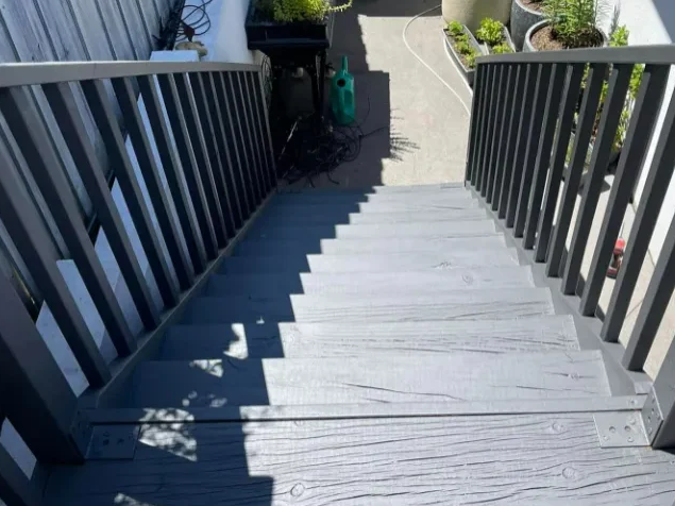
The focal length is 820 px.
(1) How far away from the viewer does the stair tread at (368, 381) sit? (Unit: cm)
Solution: Approximately 159 cm.
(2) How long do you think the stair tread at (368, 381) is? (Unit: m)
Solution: Approximately 0.92 m.
